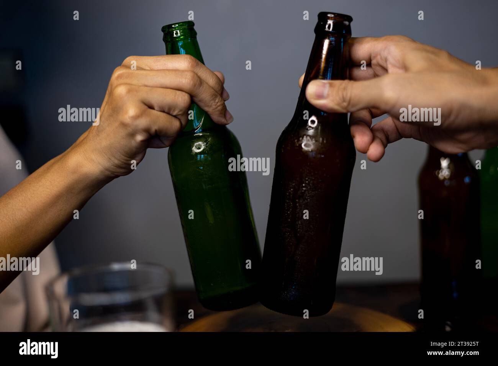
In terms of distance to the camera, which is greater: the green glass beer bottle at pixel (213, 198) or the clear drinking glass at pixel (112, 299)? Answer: green glass beer bottle
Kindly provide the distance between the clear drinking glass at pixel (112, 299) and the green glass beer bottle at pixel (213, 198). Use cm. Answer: 13
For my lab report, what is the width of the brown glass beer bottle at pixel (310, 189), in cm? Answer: 5
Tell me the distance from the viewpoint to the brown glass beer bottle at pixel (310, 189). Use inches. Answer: 20
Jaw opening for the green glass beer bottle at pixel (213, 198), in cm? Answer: 5
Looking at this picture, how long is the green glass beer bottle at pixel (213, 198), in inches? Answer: 9
